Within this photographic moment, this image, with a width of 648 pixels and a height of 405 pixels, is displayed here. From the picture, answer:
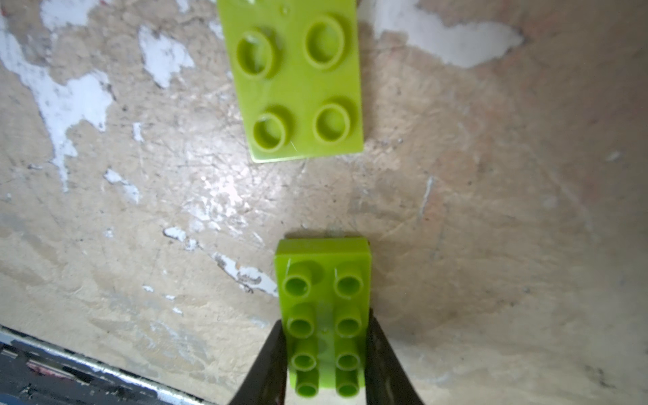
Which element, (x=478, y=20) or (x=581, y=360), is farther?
(x=581, y=360)

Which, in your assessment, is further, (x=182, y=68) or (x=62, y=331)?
(x=62, y=331)

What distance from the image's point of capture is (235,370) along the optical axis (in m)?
0.116

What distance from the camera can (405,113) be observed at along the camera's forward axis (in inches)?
2.58

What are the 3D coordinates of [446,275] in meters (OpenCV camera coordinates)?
(0.045, 0.025, 0.084)

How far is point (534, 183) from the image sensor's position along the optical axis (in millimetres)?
69

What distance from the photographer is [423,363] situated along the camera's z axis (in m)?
0.102

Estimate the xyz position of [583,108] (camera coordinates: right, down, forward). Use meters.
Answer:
(0.070, -0.023, 0.061)

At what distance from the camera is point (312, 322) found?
76 mm

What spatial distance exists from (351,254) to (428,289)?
1.48 inches

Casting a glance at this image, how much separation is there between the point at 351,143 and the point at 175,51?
5.7cm

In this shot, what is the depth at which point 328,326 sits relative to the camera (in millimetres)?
81

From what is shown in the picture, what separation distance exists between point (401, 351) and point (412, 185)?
0.072m

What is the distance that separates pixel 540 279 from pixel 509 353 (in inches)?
1.39

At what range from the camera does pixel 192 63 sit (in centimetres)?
6.6

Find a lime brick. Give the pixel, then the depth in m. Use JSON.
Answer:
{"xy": [324, 276], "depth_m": 0.075}

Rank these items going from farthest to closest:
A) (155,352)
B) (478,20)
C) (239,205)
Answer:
(155,352) > (239,205) > (478,20)

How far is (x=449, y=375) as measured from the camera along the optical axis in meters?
0.103
